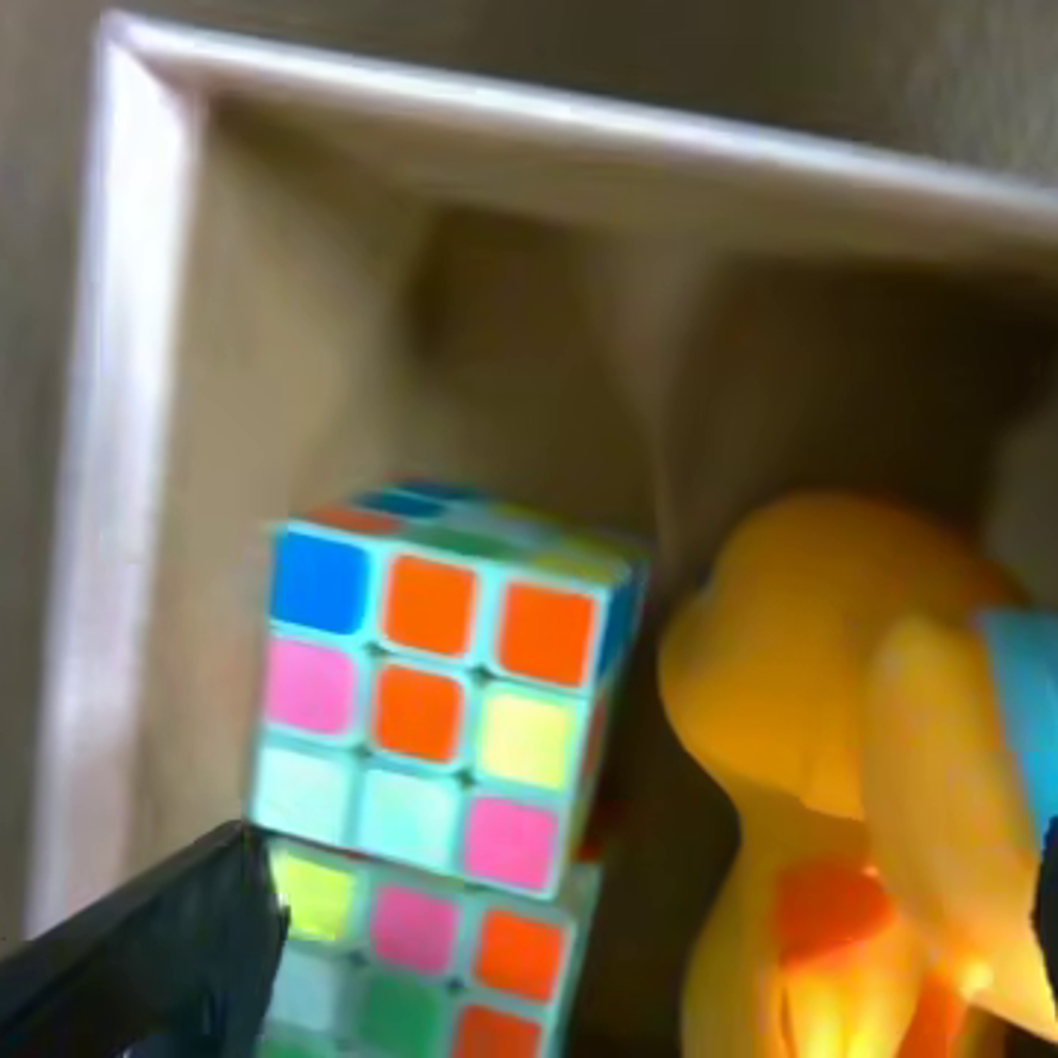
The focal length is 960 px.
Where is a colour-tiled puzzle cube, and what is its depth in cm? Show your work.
Position in the image: (459, 603)
Edge pixels: (268, 636), (604, 720)
Size in the image = √((604 - 268)² + (720 - 636)²) = 346 px
Physical size ≈ 5.9 cm
Distance = focal length × physical size / size in the image = 960 × 5.9 / 346 = 16.4 cm
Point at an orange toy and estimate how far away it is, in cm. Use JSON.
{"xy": [812, 985], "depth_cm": 14.2}
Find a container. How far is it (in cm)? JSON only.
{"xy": [636, 312], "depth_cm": 20.0}
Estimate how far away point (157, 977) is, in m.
0.07
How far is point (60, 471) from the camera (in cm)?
22.6
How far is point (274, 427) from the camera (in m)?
0.15
